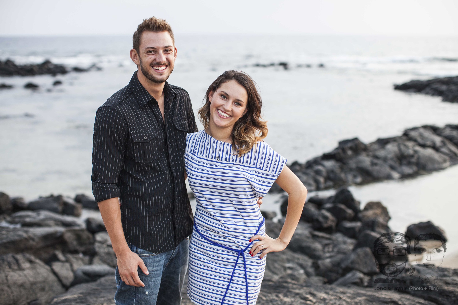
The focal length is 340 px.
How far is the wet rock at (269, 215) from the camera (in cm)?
747.3
